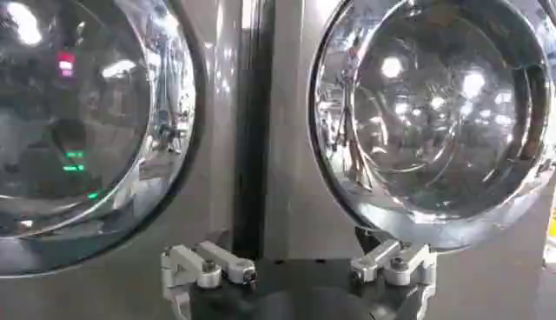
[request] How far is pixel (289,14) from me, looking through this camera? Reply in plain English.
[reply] Pixel (289,14) sits 20.9 inches from the camera.
